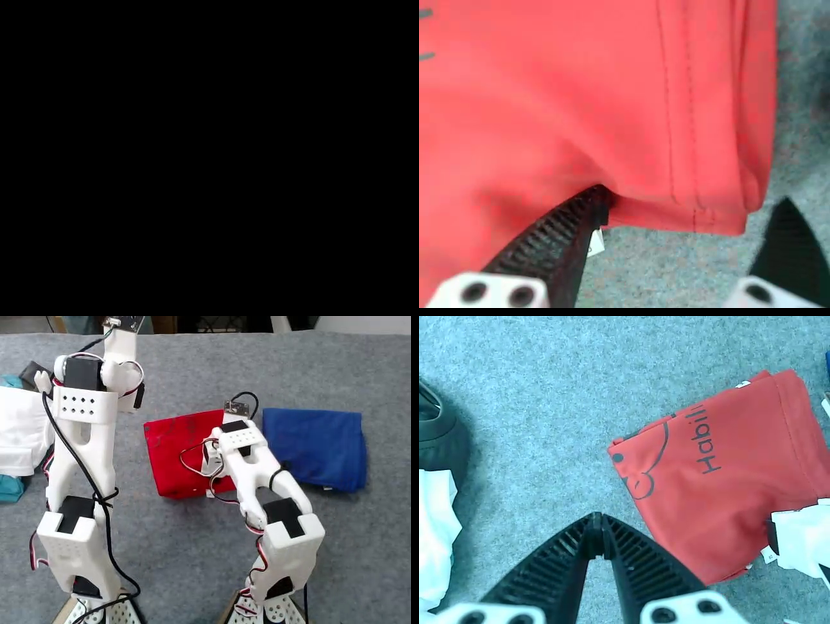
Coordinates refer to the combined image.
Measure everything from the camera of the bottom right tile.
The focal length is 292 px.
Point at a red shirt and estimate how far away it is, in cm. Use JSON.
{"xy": [727, 489], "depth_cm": 26.0}
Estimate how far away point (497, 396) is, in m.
0.29
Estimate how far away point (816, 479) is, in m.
0.26
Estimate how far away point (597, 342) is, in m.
0.29
